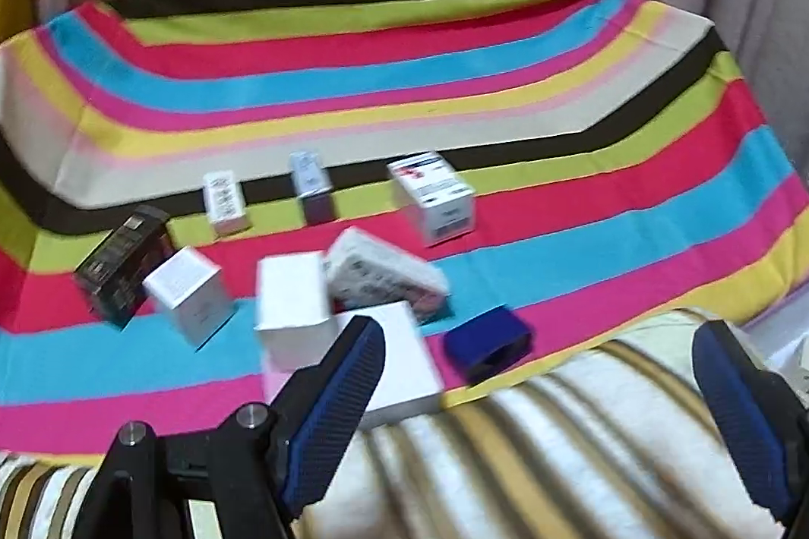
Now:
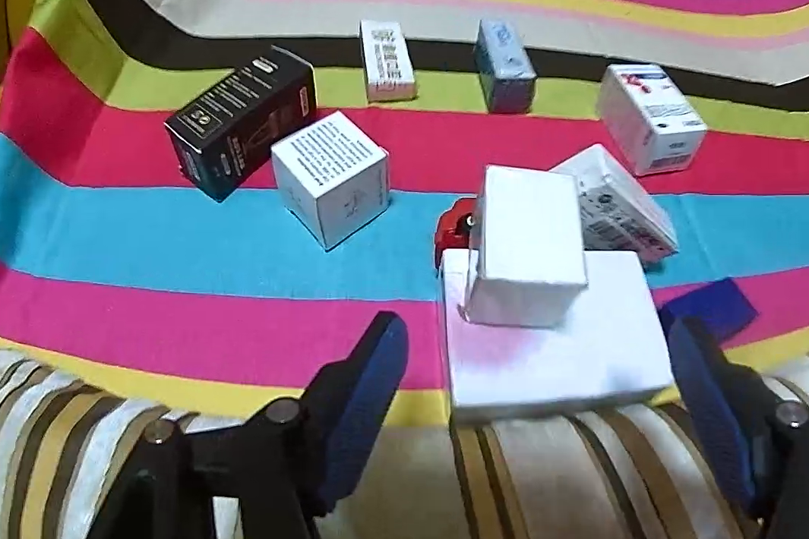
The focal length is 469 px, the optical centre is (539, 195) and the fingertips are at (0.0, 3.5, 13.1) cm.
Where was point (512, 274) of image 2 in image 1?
[272, 325]
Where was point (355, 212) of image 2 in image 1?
[208, 318]
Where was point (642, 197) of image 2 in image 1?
[401, 258]
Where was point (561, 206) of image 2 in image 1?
[307, 273]
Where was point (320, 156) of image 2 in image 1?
[176, 279]
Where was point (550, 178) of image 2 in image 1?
[303, 257]
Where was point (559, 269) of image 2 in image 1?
[304, 316]
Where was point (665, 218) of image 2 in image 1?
[434, 271]
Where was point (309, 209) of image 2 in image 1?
[174, 320]
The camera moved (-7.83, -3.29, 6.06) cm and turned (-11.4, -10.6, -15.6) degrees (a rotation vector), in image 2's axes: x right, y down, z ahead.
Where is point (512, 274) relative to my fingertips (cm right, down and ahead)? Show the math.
In image 1: (272, 325)
Lens distortion: too large to triangulate
Depth by eye ≈ 13.8 cm
Right of the camera = (x - centre x) * depth / focal length = (512 - 539) * 13.8 / 469 = -0.8 cm
Down from the camera = (y - centre y) * depth / focal length = (274 - 195) * 13.8 / 469 = 2.3 cm
From the fingertips = (right, down, depth) - fingertips = (-0.8, 2.3, 13.8) - (0.0, 3.5, 13.1) = (-0.8, -1.2, 0.7) cm
If I closed now, would that point be between the fingertips? maybe
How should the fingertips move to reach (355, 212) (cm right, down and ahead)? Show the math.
In image 1: (208, 318)
Lens distortion: too large to triangulate
Depth by eye ≈ 20.5 cm
Right of the camera ≈ -8.5 cm
Down from the camera ≈ 0.8 cm
From the fingertips = (right, down, depth) - fingertips = (-8.5, 0.8, 20.5) - (0.0, 3.5, 13.1) = (-8.5, -2.7, 7.4) cm
If I closed now, would that point be between the fingertips? no
